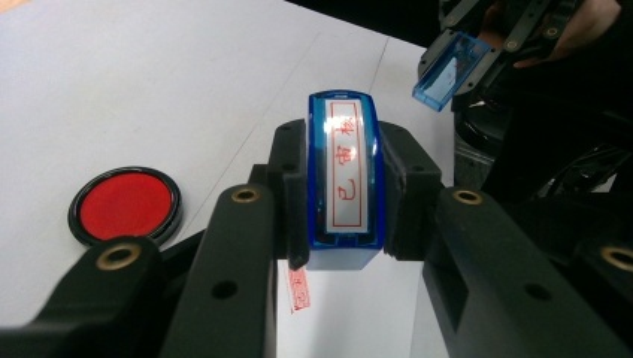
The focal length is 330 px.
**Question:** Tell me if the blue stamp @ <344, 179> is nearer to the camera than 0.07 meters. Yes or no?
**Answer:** No.

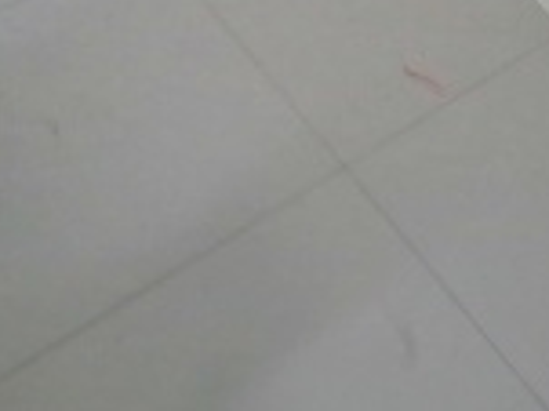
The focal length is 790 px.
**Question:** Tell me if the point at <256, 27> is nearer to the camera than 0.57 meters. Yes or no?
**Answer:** Yes.

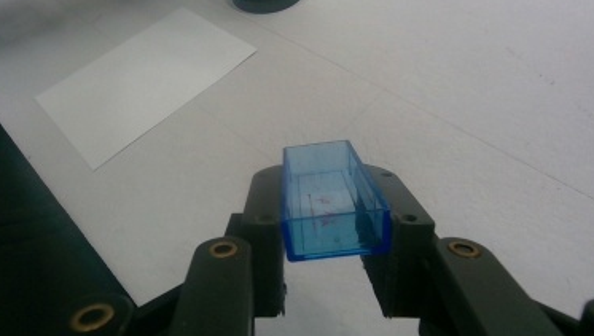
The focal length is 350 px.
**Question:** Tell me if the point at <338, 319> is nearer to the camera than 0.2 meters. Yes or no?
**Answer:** Yes.

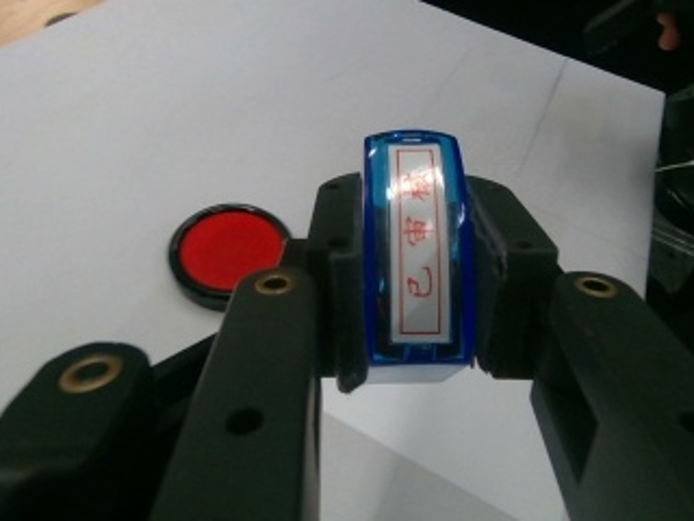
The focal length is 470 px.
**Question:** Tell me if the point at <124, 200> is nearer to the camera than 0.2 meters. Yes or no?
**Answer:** No.

